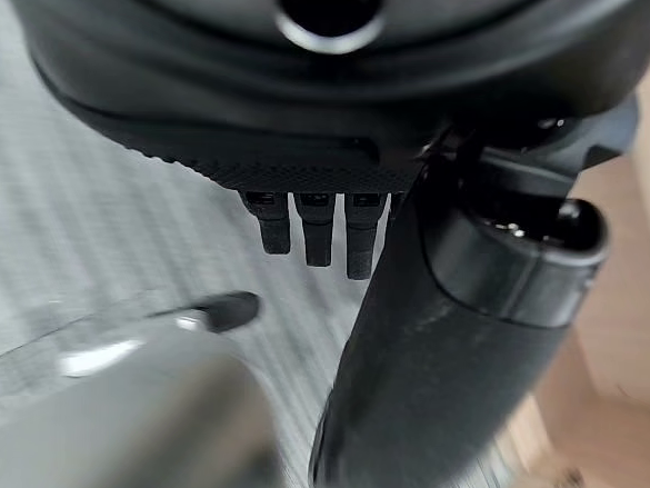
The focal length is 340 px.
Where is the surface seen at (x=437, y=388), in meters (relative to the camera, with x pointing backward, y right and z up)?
(-0.063, 0.022, -0.028)

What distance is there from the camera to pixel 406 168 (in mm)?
62

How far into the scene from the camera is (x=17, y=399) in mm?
142

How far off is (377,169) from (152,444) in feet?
0.492

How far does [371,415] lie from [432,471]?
24 mm

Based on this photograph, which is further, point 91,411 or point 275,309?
point 275,309

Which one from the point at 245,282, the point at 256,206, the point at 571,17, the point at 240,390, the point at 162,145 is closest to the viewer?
the point at 571,17

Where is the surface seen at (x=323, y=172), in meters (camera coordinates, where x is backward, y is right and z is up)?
(-0.071, 0.000, 0.015)

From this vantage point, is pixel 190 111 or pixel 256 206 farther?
pixel 256 206

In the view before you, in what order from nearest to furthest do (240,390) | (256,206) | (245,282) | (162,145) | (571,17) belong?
(571,17) → (162,145) → (256,206) → (240,390) → (245,282)

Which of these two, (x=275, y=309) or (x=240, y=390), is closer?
(x=240, y=390)

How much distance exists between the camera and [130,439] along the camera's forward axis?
14.3 cm

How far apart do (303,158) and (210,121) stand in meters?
0.017

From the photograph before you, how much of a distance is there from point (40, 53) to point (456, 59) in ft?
0.207

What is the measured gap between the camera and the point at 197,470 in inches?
5.78

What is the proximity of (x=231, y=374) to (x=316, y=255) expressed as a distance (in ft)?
0.256

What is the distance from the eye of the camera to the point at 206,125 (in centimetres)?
5.8

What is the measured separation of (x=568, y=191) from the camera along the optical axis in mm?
52

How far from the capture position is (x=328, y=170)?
0.069 meters

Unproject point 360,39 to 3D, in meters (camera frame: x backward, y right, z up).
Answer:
(-0.045, 0.005, 0.027)

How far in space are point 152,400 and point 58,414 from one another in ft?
0.110

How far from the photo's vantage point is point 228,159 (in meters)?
0.069

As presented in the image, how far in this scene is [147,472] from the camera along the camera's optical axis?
5.37 inches
